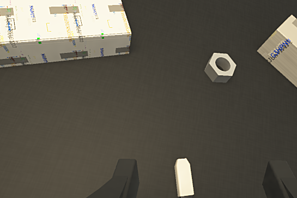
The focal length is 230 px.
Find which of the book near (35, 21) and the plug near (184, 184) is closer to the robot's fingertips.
plug

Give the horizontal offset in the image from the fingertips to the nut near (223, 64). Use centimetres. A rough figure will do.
4 to the right

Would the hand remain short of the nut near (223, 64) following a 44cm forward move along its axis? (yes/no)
no

